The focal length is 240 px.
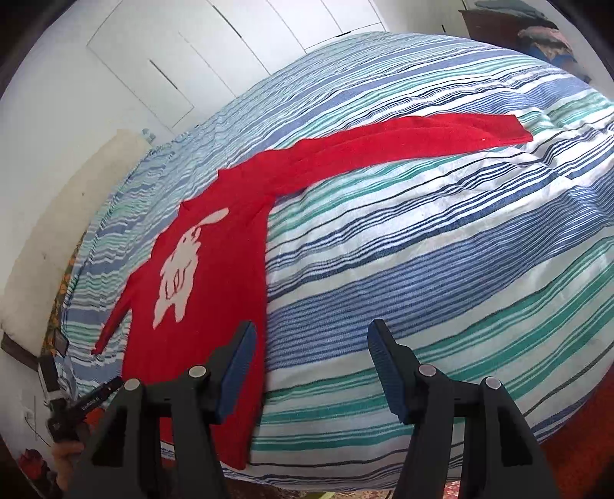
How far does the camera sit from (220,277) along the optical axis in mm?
253

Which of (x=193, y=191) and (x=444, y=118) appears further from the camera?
(x=193, y=191)

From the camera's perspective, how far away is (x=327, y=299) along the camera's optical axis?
170 millimetres

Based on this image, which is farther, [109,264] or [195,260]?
[109,264]

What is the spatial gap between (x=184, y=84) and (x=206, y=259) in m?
2.235

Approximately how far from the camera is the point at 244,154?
1.479ft

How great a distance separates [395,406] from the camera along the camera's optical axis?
6.8cm

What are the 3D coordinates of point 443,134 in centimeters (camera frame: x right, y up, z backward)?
(14.3, 13.7, -19.5)

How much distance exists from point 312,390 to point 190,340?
6.39 inches

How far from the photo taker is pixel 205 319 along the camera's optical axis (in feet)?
0.752

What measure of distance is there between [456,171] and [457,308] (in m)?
0.125

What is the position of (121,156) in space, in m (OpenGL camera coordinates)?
(-1.227, 0.696, -1.054)

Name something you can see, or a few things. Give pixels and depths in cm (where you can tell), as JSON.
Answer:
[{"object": "sweater", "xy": [215, 253], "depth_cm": 28.6}, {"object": "pillow", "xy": [58, 238]}]

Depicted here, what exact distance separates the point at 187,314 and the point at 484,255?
29.9 cm

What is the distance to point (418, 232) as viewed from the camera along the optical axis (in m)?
0.161

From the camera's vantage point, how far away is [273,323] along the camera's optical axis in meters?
0.181

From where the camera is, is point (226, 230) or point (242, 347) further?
point (226, 230)

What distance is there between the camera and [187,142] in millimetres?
1129
